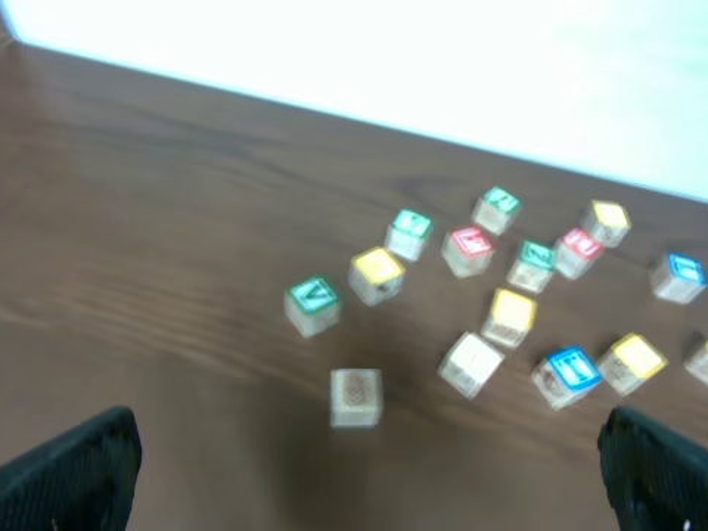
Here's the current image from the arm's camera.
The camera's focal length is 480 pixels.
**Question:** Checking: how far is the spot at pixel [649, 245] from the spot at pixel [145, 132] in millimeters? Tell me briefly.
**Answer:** Just about 548 mm.

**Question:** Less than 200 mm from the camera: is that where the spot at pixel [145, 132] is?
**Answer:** no

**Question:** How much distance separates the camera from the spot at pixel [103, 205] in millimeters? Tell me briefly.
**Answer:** I'd estimate 444 mm.

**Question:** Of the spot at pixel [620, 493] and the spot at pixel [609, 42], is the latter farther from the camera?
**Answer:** yes

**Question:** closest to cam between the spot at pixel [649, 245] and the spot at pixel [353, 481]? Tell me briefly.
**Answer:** It looks like the spot at pixel [353, 481] is nearer.

